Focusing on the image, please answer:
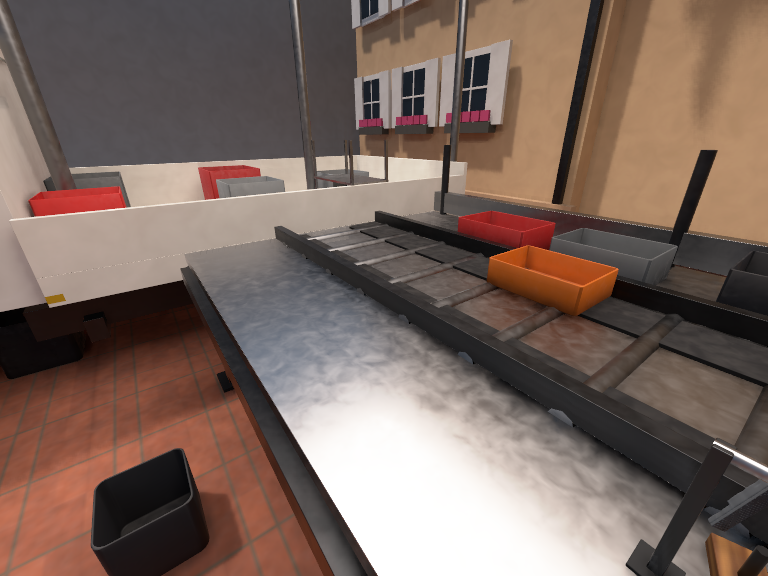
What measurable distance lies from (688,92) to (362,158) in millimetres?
4236

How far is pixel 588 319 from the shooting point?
1.226m

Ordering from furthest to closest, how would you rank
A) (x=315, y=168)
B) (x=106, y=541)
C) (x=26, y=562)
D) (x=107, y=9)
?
1. (x=107, y=9)
2. (x=315, y=168)
3. (x=26, y=562)
4. (x=106, y=541)

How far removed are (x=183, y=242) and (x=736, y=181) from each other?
5981 millimetres

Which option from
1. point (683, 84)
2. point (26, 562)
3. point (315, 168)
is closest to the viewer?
point (26, 562)

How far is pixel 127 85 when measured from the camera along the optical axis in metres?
7.549

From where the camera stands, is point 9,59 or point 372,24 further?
point 372,24

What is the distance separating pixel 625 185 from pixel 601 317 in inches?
196.57

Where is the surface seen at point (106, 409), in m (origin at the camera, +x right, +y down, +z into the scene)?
(-1.661, 0.727, 2.014)

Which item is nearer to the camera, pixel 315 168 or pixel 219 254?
pixel 219 254

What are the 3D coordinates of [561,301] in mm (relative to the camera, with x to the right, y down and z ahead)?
(654, 50, 1239)

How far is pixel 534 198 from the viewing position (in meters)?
5.828

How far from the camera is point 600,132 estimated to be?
5.096 meters

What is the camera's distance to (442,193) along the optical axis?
2.818 meters

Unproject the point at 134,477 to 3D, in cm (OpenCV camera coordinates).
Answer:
(-100.7, 76.5, 135.8)

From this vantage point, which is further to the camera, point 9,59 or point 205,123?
point 205,123

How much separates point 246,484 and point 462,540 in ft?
4.476

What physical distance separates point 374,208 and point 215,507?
93.01 inches

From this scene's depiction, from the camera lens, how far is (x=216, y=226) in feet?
7.527

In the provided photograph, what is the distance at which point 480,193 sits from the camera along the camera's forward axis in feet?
21.431

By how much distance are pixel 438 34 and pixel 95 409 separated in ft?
25.595

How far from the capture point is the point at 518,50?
542.9cm

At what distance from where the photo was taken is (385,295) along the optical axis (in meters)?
1.292
